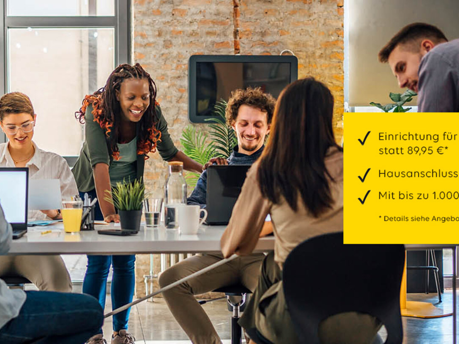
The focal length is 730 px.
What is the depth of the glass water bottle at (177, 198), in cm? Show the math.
Opposite edges: (179, 161), (173, 228)
Physical size ≈ 24.2 cm
Size in pixels = √((179 - 173)² + (228 - 161)²) = 67 px
Distance = focal length × physical size / size in pixels = 730 × 24.2 / 67 = 263.7 cm
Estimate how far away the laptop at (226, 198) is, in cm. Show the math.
Opposite edges: (226, 165), (226, 225)
Physical size ≈ 21.2 cm
Size in pixels = 225 - 165 = 60 px
Distance = focal length × physical size / size in pixels = 730 × 21.2 / 60 = 257.9 cm
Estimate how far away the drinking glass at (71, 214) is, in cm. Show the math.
Opposite edges: (71, 200), (71, 232)
Physical size ≈ 10.9 cm
Size in pixels = 232 - 200 = 32 px
Distance = focal length × physical size / size in pixels = 730 × 10.9 / 32 = 248.7 cm
